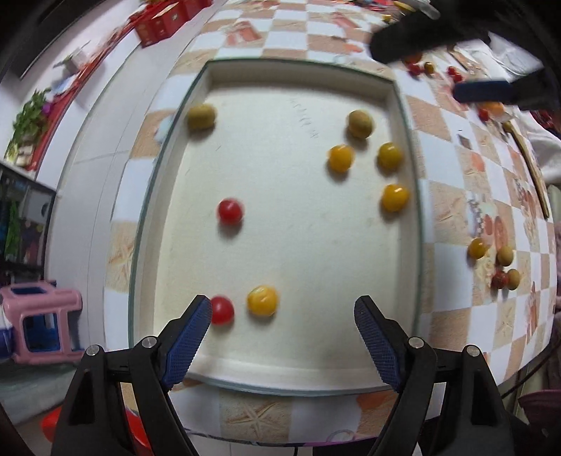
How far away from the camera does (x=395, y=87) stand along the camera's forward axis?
0.563 feet

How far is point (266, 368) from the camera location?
142 mm

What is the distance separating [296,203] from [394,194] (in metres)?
0.081

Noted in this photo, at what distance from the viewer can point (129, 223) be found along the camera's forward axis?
16.8 cm

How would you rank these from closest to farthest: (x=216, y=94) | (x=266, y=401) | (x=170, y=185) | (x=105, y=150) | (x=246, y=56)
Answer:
(x=266, y=401), (x=170, y=185), (x=216, y=94), (x=246, y=56), (x=105, y=150)

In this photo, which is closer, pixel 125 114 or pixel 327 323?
pixel 327 323

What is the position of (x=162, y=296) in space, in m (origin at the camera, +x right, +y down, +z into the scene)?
(-0.100, 0.056, 0.156)

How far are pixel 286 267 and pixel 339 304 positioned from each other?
0.050 meters

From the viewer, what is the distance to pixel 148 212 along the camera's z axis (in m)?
0.144

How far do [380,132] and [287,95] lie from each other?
0.104 metres

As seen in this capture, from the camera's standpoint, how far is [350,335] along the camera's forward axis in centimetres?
15.0

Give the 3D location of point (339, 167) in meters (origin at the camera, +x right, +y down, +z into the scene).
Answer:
(0.048, -0.050, 0.169)

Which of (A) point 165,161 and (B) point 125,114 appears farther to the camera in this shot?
(B) point 125,114

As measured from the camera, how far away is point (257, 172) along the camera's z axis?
0.178 meters

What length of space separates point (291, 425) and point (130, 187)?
268 mm

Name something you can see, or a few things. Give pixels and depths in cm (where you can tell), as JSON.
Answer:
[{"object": "tan fruit", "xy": [360, 123], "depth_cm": 16.8}, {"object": "pink stool", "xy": [37, 321]}, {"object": "yellow tomato", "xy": [262, 300], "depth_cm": 14.0}, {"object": "shallow white tray", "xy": [304, 233], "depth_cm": 16.6}]

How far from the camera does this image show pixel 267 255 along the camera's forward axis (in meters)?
0.163

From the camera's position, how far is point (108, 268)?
0.158 m
